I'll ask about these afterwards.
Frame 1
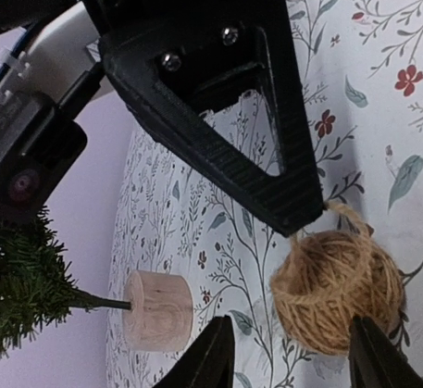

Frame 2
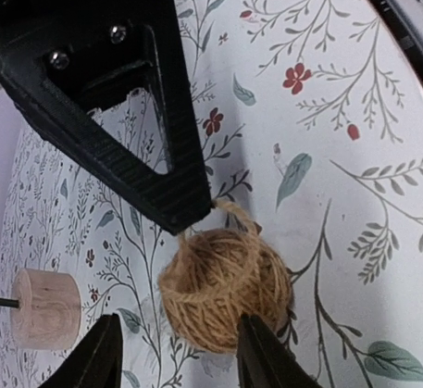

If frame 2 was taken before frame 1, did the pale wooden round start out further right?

no

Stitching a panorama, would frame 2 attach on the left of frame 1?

no

